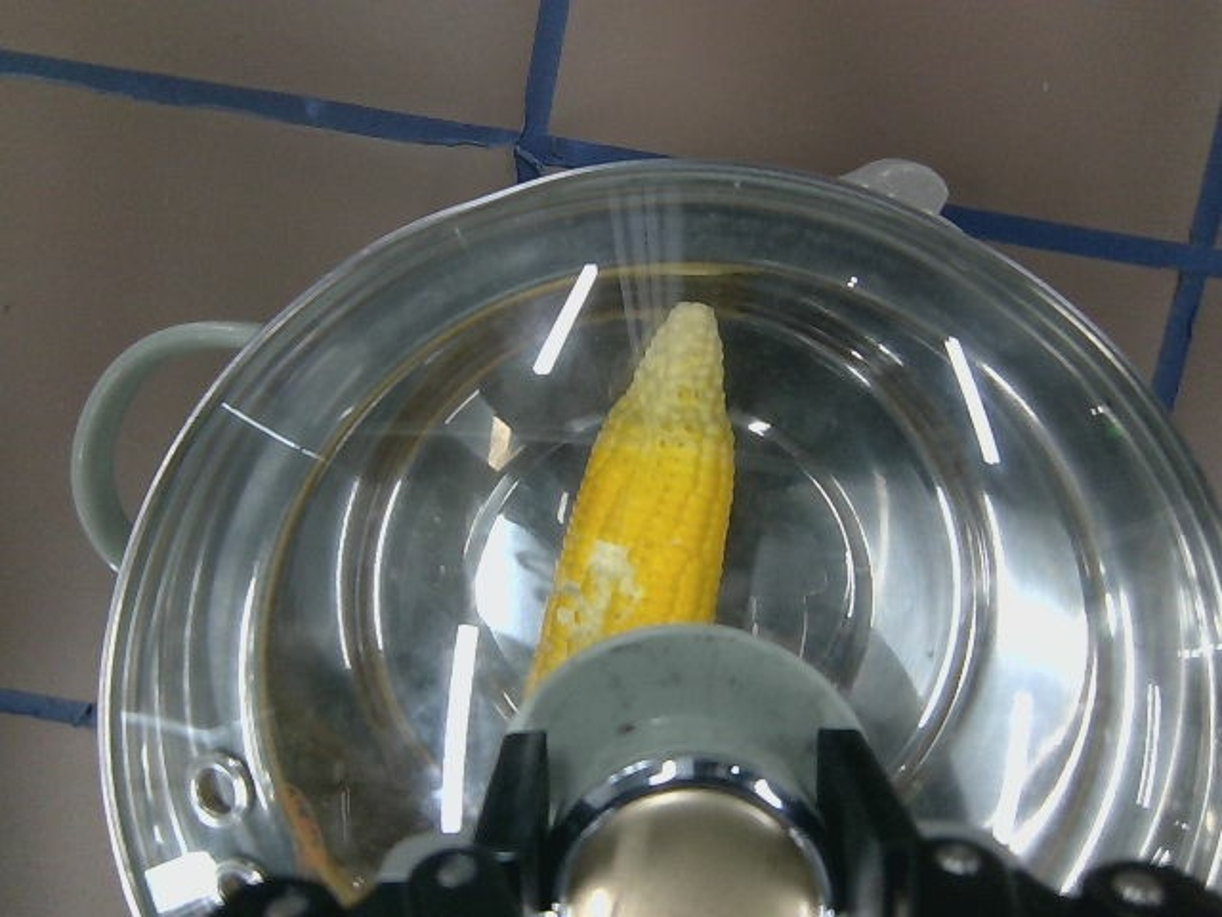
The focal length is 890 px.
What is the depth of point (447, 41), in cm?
31.0
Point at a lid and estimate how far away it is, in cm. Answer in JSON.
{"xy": [974, 524], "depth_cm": 25.1}
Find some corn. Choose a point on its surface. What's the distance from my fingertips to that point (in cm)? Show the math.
Where the fingertips would meet: at (680, 778), depth ≈ 16.0 cm
Corn: at (642, 553), depth ≈ 23.8 cm
Ahead = object depth - fingertip depth = 23.8 - 16.0 = 7.8 cm
Right of the fingertips ≈ -0.4 cm
Down from the fingertips ≈ -3.2 cm
Distance = sqrt(ahead^2 + right^2 + down^2) = sqrt(7.8^2 + (-0.4)^2 + (-3.2)^2) = 8.4 cm
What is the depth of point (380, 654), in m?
0.263
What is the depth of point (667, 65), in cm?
31.0
